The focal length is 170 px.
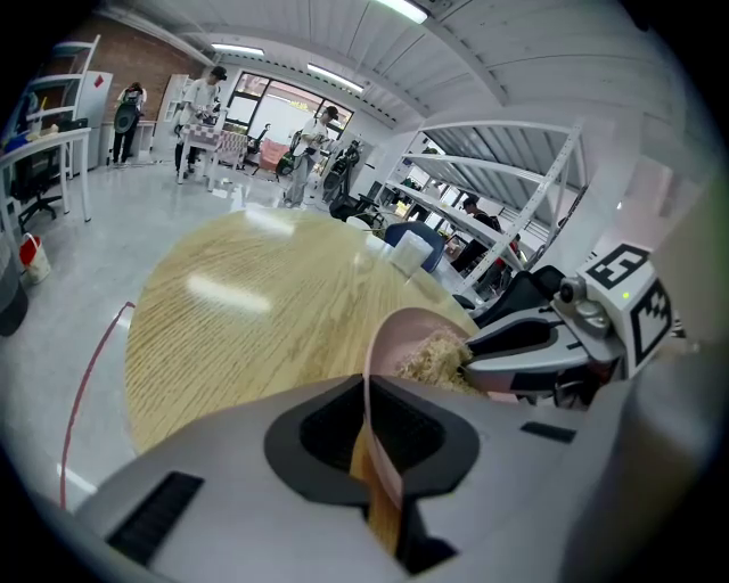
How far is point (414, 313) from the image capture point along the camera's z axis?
18.3 cm

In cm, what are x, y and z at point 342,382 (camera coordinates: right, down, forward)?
(-1.2, 5.3, 9.3)

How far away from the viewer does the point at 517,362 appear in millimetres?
97

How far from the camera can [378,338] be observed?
15.0cm

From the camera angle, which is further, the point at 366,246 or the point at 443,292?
the point at 443,292

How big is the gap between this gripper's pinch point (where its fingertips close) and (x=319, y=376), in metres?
0.05

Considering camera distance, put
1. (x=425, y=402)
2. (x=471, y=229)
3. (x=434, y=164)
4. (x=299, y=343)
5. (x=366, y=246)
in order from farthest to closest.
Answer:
(x=434, y=164), (x=471, y=229), (x=366, y=246), (x=299, y=343), (x=425, y=402)

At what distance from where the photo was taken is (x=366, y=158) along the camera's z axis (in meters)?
4.26

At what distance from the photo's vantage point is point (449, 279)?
1.20m

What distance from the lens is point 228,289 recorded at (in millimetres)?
132

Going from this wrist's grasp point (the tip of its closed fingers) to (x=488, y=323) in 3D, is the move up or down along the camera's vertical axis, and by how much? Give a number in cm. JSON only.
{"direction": "down", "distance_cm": 16.3}

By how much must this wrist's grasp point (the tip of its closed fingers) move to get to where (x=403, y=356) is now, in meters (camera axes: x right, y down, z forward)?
(0.033, 0.013, 0.055)

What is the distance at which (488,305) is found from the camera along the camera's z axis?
113.7cm

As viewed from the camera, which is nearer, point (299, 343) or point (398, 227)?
point (299, 343)

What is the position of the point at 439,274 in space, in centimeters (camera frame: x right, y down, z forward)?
(52.7, -11.2, 113.9)

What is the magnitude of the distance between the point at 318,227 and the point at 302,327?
0.25 metres

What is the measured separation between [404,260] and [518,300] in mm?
1037

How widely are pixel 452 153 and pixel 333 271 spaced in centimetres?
280.2

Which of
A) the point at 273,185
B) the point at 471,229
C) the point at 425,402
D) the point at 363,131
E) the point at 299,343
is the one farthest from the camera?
the point at 363,131

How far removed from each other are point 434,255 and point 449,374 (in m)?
1.03

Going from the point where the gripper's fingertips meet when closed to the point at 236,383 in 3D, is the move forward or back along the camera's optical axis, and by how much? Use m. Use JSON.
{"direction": "back", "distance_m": 0.022}

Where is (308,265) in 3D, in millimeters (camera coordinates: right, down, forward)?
(-73, -33, 221)

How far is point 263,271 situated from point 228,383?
0.12m

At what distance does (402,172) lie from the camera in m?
4.94

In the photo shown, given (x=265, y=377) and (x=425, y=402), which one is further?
(x=265, y=377)

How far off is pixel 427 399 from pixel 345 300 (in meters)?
0.15

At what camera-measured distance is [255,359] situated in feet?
0.35
